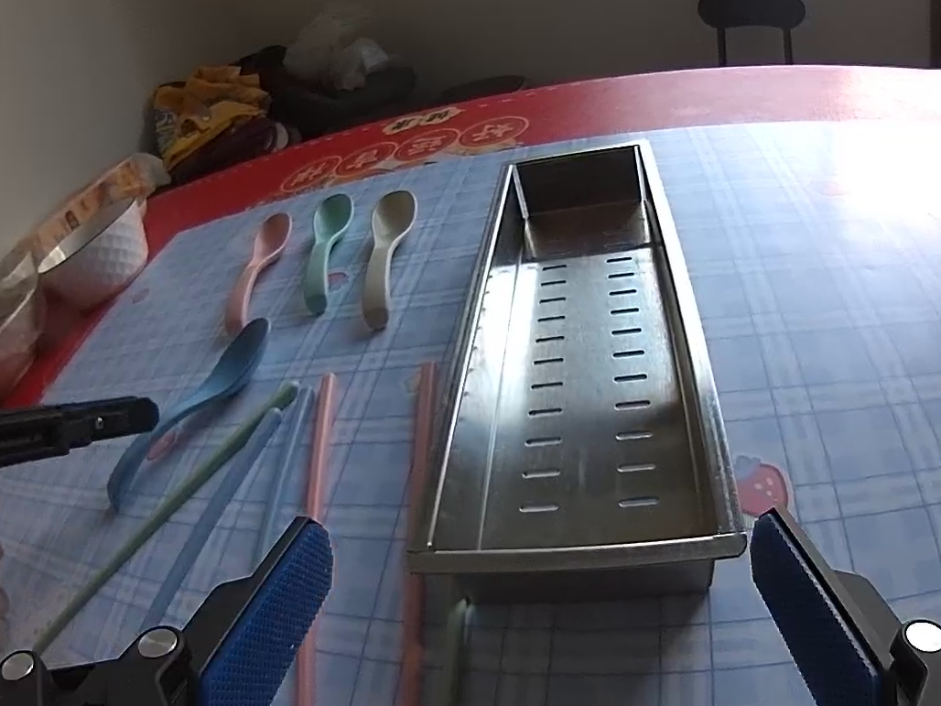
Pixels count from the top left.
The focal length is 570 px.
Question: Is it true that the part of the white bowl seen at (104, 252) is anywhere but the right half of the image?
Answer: yes

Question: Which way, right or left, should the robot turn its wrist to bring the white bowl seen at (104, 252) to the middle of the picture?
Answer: left

